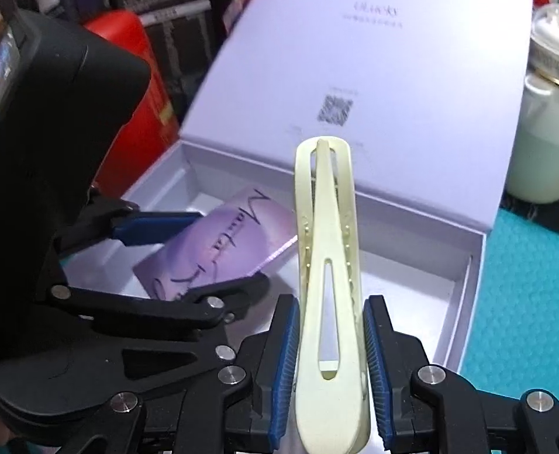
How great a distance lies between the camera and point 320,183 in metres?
0.126

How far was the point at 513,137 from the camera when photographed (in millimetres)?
173

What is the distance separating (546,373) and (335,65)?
24.5cm

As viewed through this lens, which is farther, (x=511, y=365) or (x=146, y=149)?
(x=146, y=149)

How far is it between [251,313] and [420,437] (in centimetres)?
17.1

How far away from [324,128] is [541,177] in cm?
17.8

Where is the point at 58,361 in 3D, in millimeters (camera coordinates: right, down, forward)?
(-63, 37, 82)

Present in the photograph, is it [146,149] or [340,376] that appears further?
[146,149]

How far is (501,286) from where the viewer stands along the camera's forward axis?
0.206 m

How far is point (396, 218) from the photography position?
20.2 cm

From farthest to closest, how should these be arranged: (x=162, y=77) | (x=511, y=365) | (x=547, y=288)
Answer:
(x=162, y=77), (x=547, y=288), (x=511, y=365)

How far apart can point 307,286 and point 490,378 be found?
148 millimetres

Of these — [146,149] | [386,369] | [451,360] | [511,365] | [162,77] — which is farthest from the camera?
[162,77]

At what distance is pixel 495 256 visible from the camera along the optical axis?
219mm

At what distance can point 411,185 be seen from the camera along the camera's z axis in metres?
0.192

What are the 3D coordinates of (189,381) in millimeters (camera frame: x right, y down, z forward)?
(-29, 48, 103)

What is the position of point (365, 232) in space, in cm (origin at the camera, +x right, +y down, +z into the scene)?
(5.5, 0.4, 22.6)

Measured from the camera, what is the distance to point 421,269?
0.224 metres

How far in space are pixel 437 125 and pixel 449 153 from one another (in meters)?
0.019

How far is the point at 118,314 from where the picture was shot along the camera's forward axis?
0.369ft

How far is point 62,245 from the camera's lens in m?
0.140

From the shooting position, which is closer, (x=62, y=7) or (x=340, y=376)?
(x=340, y=376)

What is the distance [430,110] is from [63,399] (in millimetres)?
221
